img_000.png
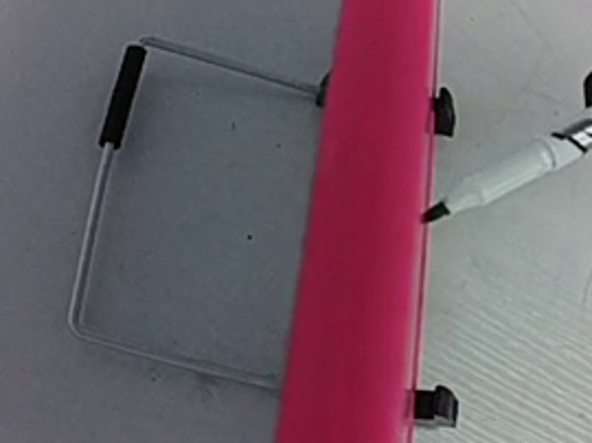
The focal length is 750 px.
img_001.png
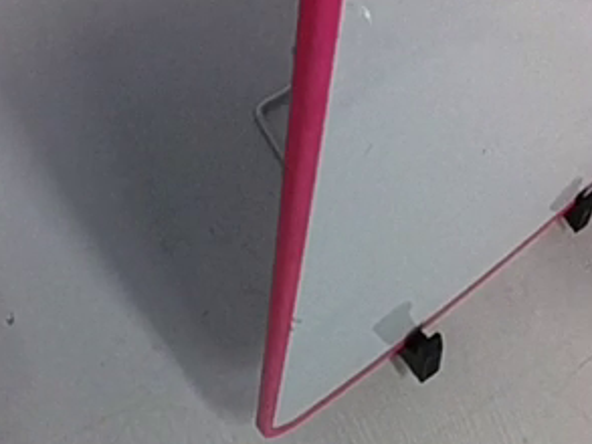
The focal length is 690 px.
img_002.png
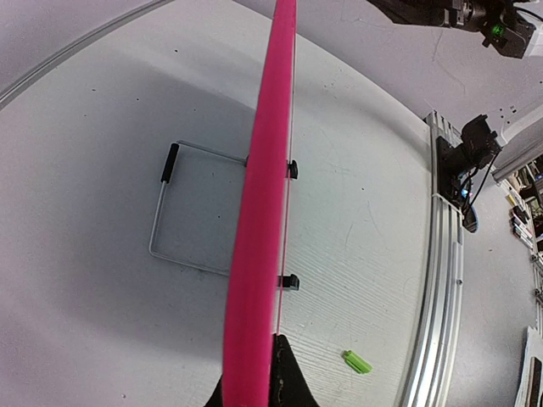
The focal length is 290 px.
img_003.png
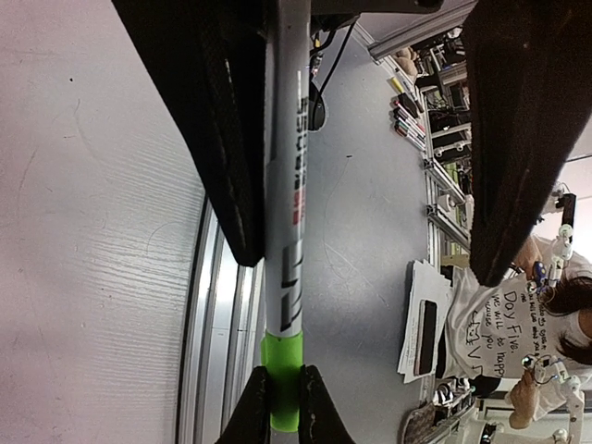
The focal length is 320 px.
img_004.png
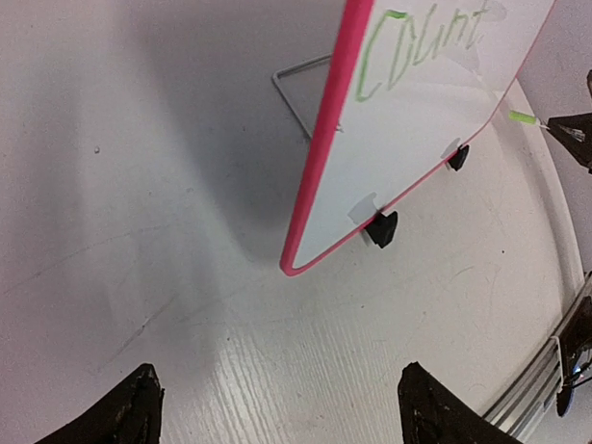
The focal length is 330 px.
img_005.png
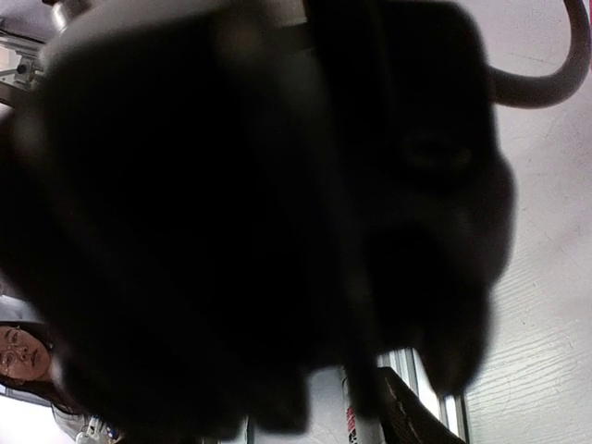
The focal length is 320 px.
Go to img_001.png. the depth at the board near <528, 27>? The distance from the camera to the board near <528, 27> is 6.8 inches.
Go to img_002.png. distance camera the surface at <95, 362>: Relative to the camera, the surface at <95, 362> sits at a depth of 8.4 inches.
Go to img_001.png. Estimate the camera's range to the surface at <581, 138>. The distance between the lens and the surface at <581, 138> is 12.0 inches.
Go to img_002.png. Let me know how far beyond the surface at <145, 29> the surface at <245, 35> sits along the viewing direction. The difference in camera distance, the surface at <245, 35> minus the surface at <145, 29>, is 3.8 inches.
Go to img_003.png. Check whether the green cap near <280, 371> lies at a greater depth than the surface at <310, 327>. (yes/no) no
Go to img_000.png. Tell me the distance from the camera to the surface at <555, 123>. Looking through the camera, the surface at <555, 123> is about 16.7 inches away.
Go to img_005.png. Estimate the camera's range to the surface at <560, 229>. From where the picture was taken, the surface at <560, 229> is about 7.9 inches away.
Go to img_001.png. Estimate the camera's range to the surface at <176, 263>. The distance between the lens and the surface at <176, 263> is 13.2 inches.
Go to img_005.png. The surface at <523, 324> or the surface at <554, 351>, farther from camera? Between the surface at <523, 324> and the surface at <554, 351>, the more distant from the lens is the surface at <523, 324>.
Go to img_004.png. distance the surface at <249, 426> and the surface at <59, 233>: The distance from the surface at <249, 426> to the surface at <59, 233> is 6.8 inches.
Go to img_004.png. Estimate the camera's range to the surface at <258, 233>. The surface at <258, 233> has a depth from the camera of 8.8 inches.
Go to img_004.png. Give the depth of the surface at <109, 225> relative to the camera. The surface at <109, 225> is at a depth of 7.2 inches.
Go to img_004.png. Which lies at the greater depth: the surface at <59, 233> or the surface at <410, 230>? Depth comparison of the surface at <59, 233> and the surface at <410, 230>: the farther is the surface at <410, 230>.
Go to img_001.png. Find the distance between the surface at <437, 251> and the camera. The distance from the camera to the surface at <437, 251> is 10.4 inches.
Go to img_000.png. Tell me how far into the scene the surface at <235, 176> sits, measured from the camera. The surface at <235, 176> appears at a camera distance of 14.1 inches.
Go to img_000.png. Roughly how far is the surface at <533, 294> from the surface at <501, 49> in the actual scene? Going straight from the surface at <533, 294> to the surface at <501, 49> covers 6.3 inches.
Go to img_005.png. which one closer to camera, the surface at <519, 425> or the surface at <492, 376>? Of the two, the surface at <519, 425> and the surface at <492, 376>, the one nearest the camera is the surface at <519, 425>.
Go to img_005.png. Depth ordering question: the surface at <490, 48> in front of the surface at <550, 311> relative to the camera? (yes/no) no
